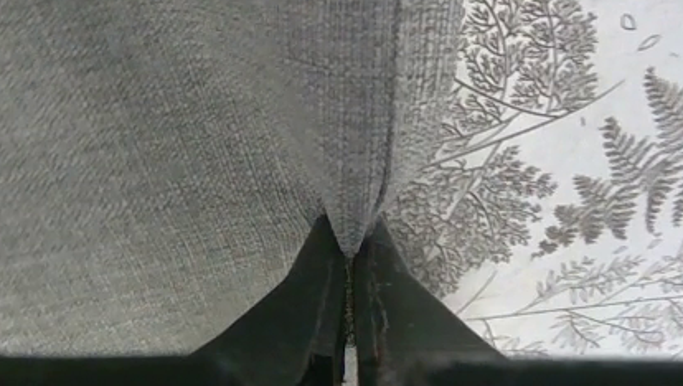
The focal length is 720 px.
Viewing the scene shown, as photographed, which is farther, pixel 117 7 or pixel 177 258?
pixel 177 258

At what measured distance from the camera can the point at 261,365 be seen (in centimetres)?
7.6

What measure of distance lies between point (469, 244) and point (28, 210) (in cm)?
12.6

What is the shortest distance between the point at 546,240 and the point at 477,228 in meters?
0.032

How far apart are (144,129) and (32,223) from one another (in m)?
0.031

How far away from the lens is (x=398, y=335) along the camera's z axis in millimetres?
86

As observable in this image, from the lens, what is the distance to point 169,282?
0.571 feet

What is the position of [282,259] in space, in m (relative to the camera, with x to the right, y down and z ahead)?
(-0.015, 0.017, 0.184)

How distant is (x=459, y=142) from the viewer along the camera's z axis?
189 millimetres

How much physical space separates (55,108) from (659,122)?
0.174m

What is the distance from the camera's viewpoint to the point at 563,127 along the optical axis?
0.664ft

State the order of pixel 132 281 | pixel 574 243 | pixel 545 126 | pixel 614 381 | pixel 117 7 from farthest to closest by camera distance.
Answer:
pixel 574 243, pixel 545 126, pixel 132 281, pixel 117 7, pixel 614 381

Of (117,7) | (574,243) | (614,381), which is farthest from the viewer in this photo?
(574,243)

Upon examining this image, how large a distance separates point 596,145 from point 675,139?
3.4 cm

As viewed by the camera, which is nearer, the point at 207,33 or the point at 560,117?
the point at 207,33

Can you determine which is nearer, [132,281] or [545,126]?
[132,281]

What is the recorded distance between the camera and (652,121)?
0.217 metres

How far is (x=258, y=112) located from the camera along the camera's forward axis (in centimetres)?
15.2

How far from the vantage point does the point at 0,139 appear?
136mm

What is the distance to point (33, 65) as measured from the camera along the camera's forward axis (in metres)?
0.130

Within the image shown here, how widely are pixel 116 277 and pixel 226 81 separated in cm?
5.6

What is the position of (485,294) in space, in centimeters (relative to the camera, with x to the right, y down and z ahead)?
(4.8, 3.3, 23.9)

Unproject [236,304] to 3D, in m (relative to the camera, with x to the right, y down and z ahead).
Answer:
(-0.027, 0.029, 0.188)
